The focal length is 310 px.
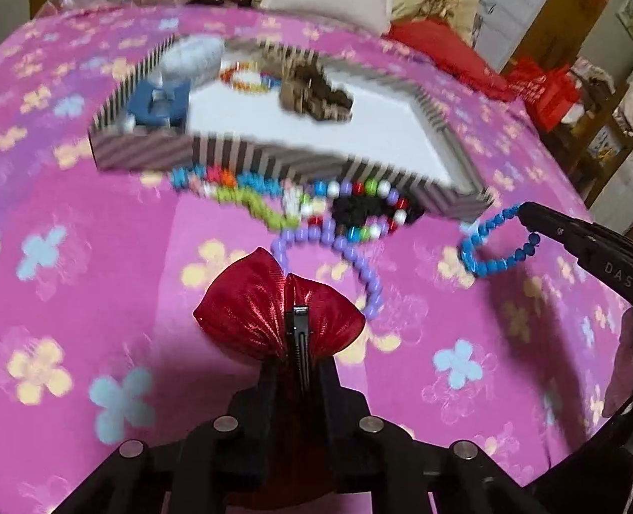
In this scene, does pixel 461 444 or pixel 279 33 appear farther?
pixel 279 33

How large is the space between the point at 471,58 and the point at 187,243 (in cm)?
92.5

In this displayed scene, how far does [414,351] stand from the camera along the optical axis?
179 millimetres

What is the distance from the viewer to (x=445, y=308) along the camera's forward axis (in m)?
0.21

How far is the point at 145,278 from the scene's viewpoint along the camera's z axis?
0.15 metres

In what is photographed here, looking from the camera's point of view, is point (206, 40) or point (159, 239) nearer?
point (159, 239)

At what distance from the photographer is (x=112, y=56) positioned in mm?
290

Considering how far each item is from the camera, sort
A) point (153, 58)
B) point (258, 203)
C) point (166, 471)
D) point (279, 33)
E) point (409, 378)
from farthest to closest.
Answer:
1. point (279, 33)
2. point (153, 58)
3. point (258, 203)
4. point (409, 378)
5. point (166, 471)

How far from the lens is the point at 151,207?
178mm

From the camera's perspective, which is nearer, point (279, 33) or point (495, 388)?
point (495, 388)

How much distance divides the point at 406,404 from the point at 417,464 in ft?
0.36

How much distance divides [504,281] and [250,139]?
0.801 ft

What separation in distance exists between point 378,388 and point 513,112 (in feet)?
2.92

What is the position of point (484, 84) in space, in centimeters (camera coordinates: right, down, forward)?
(46.3, -48.6, 66.0)

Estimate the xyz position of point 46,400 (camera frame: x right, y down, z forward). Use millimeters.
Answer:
(-135, 68, 97)

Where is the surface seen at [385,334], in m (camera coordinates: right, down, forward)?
(0.042, 0.046, 0.179)

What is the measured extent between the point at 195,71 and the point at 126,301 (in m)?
0.23

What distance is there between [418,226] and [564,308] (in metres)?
0.22

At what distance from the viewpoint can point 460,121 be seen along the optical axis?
446 mm

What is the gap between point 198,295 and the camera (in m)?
0.16

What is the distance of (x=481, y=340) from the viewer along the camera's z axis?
201mm

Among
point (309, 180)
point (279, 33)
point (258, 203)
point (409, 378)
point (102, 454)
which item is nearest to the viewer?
point (102, 454)

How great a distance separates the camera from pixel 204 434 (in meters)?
0.07
